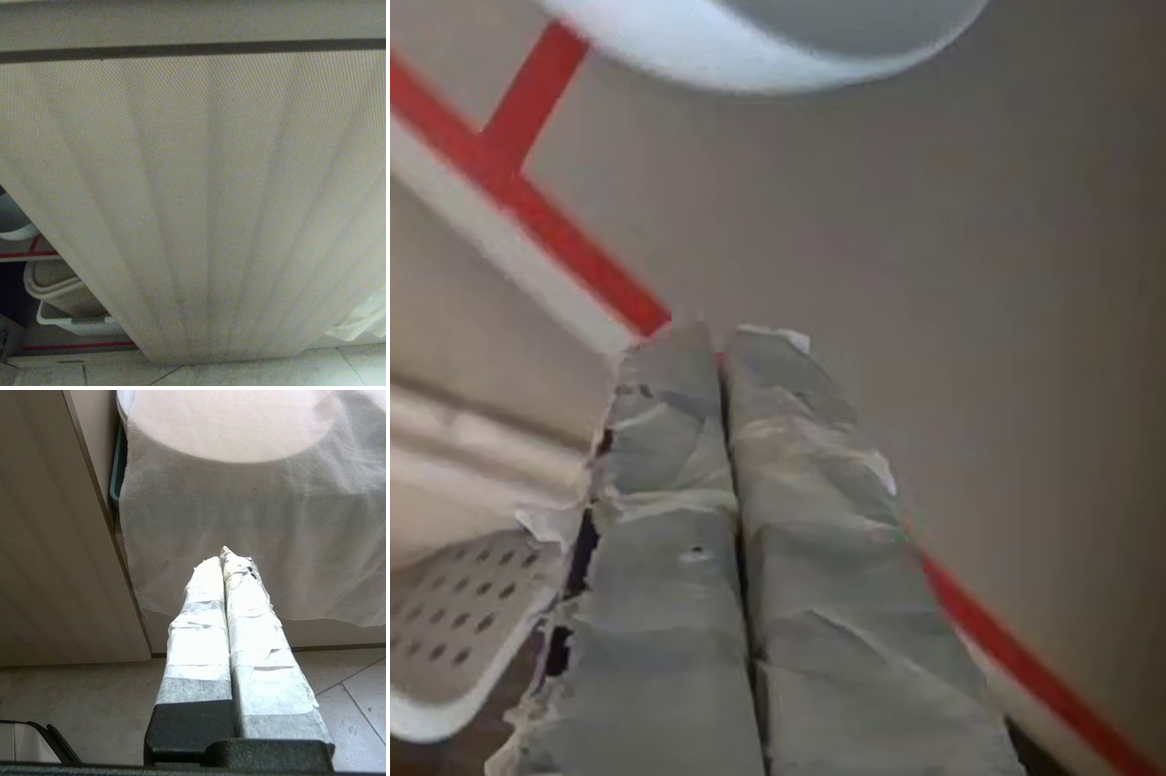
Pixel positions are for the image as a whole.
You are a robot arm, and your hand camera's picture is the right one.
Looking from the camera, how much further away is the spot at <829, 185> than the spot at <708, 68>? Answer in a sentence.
Relative to the camera, the spot at <829, 185> is deeper than the spot at <708, 68> by 0.086 meters.
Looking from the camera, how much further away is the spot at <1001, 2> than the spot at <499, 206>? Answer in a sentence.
Relative to the camera, the spot at <1001, 2> is deeper than the spot at <499, 206> by 0.109 meters.
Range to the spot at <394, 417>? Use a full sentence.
The distance from the camera to the spot at <394, 417> comes out to 0.318 meters.
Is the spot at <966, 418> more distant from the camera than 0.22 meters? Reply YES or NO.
YES
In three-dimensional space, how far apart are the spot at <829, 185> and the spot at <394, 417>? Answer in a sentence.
The segment joining the spot at <829, 185> and the spot at <394, 417> has a length of 0.123 meters.
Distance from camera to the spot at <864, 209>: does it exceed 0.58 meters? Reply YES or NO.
NO
